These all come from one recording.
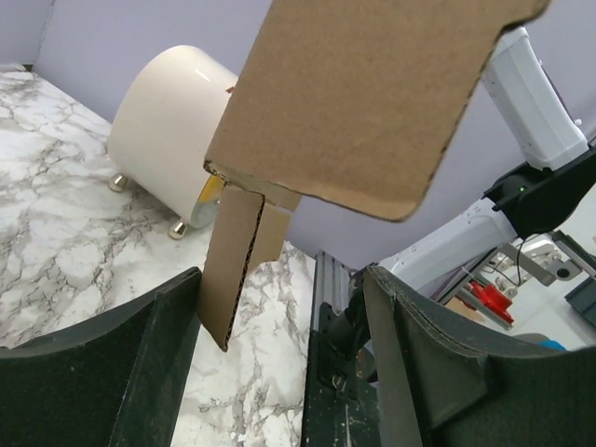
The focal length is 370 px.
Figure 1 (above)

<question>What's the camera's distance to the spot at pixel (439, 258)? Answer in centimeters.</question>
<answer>51.8</answer>
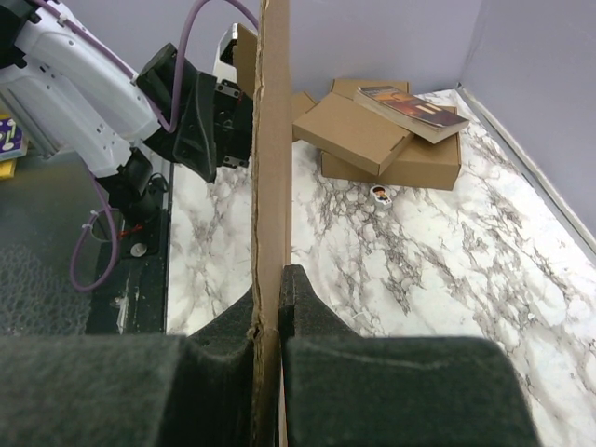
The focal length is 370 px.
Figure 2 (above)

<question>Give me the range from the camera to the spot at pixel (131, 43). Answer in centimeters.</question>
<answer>75.2</answer>
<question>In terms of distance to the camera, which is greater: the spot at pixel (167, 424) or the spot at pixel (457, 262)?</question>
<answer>spot at pixel (457, 262)</answer>
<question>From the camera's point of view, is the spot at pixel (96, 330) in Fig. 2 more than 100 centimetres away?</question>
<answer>no</answer>
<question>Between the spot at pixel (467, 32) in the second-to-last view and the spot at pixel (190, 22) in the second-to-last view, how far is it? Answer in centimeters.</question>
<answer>78.0</answer>
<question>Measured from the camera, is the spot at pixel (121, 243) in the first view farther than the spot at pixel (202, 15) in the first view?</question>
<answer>no</answer>
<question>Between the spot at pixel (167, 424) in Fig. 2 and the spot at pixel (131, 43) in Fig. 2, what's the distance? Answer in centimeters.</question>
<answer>88.9</answer>
